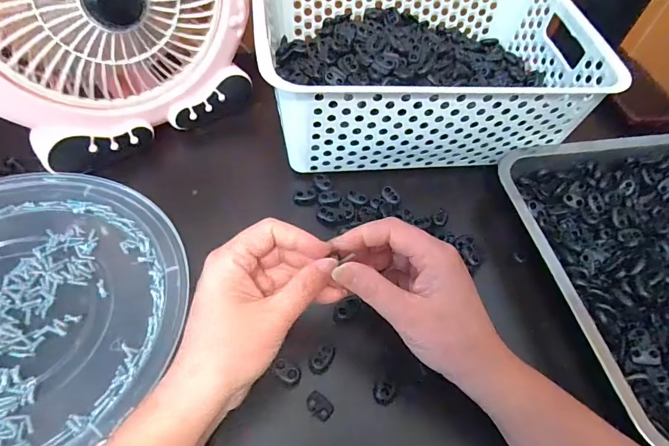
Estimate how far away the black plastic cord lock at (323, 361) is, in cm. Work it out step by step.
Edges: (333, 345), (311, 372)
Physical size ≈ 2.5 cm
Size in the image = √((333 - 311)² + (372 - 345)²) = 35 px
Focal length ≈ 410 px
Depth = focal length · physical size / size in the image = 410 · 2.5 / 35 = 29.3 cm
